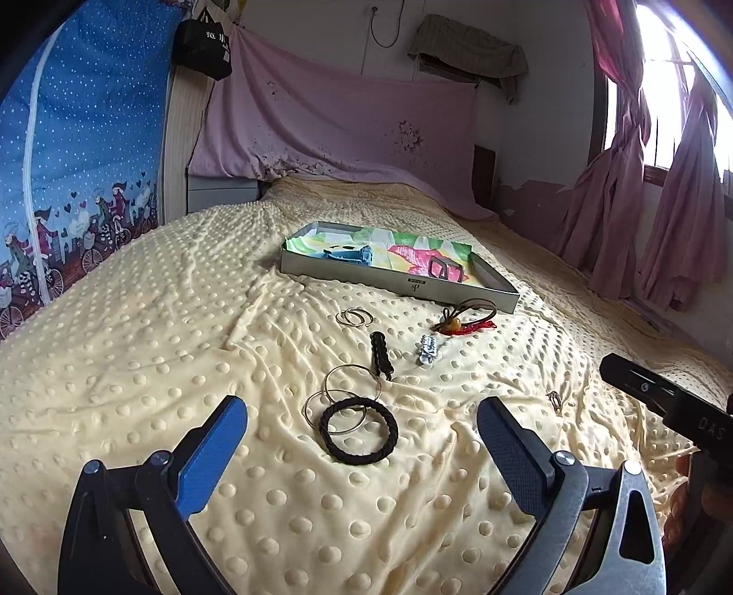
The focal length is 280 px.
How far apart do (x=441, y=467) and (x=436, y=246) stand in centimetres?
50.2

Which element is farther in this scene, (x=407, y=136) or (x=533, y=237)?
(x=407, y=136)

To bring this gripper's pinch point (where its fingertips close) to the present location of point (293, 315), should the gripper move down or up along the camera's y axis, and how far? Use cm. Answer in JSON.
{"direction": "up", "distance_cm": 3.8}

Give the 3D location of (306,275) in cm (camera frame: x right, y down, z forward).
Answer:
(-7.3, -5.7, 36.6)

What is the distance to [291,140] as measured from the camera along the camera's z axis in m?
1.306

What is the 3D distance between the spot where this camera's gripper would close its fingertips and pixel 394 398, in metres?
0.089

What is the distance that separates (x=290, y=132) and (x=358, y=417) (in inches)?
63.58

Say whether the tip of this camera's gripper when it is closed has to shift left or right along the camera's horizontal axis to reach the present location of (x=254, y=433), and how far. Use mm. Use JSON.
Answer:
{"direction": "left", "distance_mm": 71}

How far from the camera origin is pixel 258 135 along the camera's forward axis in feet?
4.065

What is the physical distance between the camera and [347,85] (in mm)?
1336

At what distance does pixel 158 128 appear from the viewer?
737 millimetres

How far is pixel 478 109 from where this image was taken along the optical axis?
1.442m

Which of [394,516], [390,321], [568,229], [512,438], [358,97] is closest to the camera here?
[512,438]

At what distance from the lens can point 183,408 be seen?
16.0 centimetres

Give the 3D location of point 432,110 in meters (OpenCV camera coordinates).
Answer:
(0.464, -1.380, 1.450)

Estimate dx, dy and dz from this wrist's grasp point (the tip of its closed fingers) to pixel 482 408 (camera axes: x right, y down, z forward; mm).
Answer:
(50, 2, -26)

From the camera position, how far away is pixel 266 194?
1.217m

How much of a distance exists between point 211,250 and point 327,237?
0.790 ft

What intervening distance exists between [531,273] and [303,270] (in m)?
0.823

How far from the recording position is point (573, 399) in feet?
0.792

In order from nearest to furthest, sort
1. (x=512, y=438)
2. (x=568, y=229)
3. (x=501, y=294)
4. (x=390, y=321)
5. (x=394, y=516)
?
(x=512, y=438) → (x=394, y=516) → (x=390, y=321) → (x=501, y=294) → (x=568, y=229)

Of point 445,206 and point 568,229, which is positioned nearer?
point 568,229

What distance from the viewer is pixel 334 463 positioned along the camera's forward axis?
15.2 centimetres

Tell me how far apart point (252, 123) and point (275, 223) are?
117.5cm

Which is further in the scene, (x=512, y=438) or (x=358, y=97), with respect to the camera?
(x=358, y=97)

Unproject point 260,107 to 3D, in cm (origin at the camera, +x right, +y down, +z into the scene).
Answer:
(-59.7, -124.5, 123.7)

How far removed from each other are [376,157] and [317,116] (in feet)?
1.513
